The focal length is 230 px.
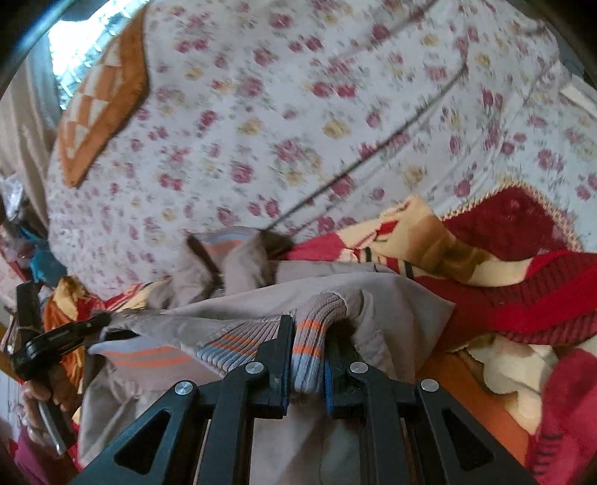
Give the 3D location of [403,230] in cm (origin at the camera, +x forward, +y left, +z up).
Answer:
(19.9, -9.6, 3.2)

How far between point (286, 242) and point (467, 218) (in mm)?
212

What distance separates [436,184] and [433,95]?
0.335 feet

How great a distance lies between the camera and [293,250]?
27.6 centimetres

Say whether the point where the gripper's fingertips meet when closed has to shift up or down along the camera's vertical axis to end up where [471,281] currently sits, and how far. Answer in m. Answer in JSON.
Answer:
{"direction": "up", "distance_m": 0.023}

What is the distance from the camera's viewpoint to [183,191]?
0.930 ft

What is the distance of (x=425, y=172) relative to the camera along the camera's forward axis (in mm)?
206

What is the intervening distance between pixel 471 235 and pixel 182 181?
35.9cm

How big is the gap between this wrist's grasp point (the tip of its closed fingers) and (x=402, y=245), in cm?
12.3

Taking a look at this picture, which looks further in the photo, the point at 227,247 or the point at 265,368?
the point at 227,247

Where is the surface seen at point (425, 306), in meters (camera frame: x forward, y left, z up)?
(0.137, -0.085, -0.028)

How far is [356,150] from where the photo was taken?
21.2 cm

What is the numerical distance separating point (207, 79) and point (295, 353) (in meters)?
0.338

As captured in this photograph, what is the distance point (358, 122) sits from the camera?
0.660 ft

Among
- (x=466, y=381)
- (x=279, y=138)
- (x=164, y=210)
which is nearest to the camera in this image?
(x=466, y=381)

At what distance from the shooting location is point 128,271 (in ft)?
1.271

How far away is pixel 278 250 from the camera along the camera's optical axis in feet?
0.926

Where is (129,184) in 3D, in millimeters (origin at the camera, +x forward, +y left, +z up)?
(309, 304, 143)

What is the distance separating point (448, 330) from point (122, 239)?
521mm

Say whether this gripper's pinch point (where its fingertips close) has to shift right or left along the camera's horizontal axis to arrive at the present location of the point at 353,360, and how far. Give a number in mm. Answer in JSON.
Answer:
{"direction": "right", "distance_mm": 20}

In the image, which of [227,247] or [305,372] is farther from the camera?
[227,247]

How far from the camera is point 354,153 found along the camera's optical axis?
0.701 feet

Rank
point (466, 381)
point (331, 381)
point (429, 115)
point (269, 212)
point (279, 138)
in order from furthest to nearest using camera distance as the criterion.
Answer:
point (269, 212) → point (279, 138) → point (429, 115) → point (466, 381) → point (331, 381)

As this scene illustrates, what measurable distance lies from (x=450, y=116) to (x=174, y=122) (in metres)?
0.356

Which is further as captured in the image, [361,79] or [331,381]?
[361,79]

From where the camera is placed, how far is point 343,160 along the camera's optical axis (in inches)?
8.66

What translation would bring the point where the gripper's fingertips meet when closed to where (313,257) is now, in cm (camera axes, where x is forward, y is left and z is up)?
(12.6, -1.3, 4.4)
